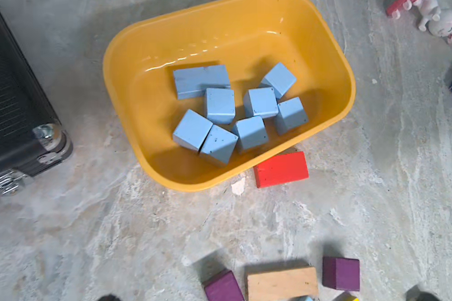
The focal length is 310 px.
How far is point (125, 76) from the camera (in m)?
0.322
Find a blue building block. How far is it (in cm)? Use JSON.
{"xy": [279, 79], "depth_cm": 36.2}
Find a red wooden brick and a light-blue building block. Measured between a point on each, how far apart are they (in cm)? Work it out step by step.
Red wooden brick: pixel (286, 168), depth ≈ 34.9 cm
Light-blue building block: pixel (192, 130), depth ≈ 31.3 cm
Difference in the image plane ≈ 10.6 cm
Depth difference = 34.9 - 31.3 = 3.6 cm
Straight-line distance = √(difference in the image plane² + depth difference²) = √(10.6² + 3.6²) = 11.2 cm
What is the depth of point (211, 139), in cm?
31.6
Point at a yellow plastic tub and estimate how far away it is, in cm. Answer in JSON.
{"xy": [261, 28], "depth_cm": 40.2}
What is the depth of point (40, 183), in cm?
28.9
